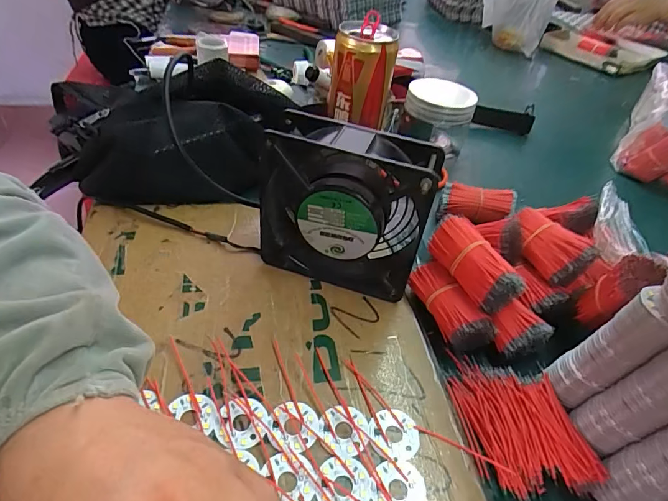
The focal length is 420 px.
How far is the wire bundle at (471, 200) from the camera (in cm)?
40.8
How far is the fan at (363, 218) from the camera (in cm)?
31.6
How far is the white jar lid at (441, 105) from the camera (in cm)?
52.7
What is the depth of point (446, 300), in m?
0.30
